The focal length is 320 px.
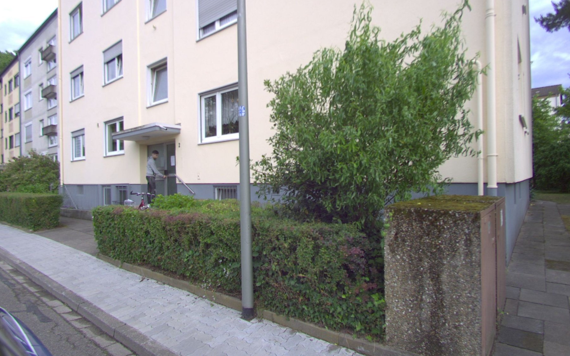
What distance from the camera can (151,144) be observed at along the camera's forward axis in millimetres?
10771

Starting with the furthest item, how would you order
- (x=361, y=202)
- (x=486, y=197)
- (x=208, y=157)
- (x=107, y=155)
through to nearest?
(x=107, y=155) > (x=208, y=157) > (x=361, y=202) > (x=486, y=197)

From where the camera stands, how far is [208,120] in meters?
8.86

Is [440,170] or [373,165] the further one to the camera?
[440,170]

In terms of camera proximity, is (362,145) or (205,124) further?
(205,124)

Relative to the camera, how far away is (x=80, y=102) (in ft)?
45.5

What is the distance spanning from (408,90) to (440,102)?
0.43 meters

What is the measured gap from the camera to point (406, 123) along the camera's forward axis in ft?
9.14

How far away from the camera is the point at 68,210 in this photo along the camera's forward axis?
11.6 m

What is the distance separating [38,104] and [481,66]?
31117mm

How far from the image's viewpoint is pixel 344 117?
10.8 feet

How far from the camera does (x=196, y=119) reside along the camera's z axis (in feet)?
28.2

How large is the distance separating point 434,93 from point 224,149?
19.1 feet

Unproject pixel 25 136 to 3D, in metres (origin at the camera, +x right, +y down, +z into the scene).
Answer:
(-23.07, -3.59, 27.33)

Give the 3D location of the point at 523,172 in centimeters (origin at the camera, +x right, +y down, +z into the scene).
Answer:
(312, -7, 428)

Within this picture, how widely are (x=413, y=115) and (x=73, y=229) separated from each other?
9.63m

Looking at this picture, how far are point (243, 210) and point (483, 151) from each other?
3175 mm

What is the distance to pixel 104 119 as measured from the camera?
12.3m

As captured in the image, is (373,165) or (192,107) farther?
(192,107)

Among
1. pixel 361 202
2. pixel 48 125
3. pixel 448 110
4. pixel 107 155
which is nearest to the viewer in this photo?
pixel 448 110

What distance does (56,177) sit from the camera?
1666 centimetres

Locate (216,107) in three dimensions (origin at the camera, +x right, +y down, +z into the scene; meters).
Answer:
(-1.79, -1.80, 8.21)

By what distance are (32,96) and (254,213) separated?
99.4ft
